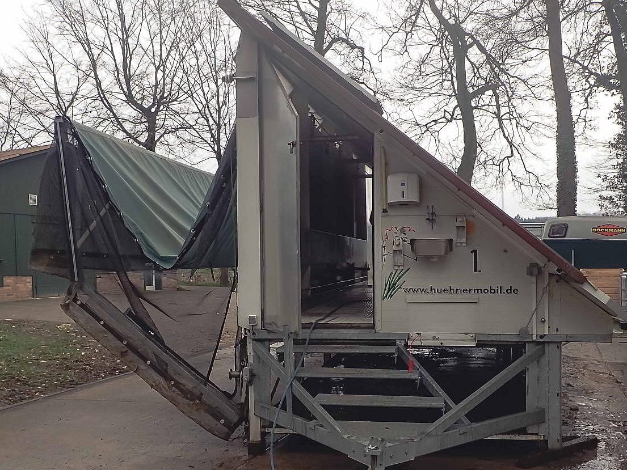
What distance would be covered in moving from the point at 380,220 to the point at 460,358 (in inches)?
160

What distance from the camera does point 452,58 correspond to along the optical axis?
2015 centimetres

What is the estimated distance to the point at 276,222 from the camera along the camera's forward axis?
4.94 meters

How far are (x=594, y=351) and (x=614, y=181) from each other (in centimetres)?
986

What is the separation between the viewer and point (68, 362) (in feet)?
31.1

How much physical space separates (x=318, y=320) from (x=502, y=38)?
15.3 meters

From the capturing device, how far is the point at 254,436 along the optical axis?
5080 millimetres

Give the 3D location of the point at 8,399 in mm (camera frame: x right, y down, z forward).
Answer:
(-3572, 1935, 7224)

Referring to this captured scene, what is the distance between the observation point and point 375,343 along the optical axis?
493 centimetres

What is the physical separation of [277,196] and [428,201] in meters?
1.19

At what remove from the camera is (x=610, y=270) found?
1398 cm

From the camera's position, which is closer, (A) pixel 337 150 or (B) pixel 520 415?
(B) pixel 520 415

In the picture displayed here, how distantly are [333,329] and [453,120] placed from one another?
17.2 metres

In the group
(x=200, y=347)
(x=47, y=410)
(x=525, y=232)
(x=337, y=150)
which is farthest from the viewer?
(x=337, y=150)

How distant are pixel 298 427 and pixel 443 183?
84.3 inches

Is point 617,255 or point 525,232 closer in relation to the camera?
point 525,232

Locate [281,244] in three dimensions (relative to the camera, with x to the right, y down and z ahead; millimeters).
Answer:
(-257, 72, 4930)

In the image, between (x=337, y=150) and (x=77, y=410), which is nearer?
(x=77, y=410)

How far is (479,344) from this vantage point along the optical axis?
4.85 m

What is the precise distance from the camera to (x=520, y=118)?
19680mm

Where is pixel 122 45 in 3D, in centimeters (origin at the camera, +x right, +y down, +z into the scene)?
(-875, -867, 2823)

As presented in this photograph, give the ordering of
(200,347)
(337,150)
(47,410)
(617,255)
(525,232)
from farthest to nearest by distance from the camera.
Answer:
(617,255) → (337,150) → (47,410) → (200,347) → (525,232)

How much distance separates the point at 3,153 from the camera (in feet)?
66.4
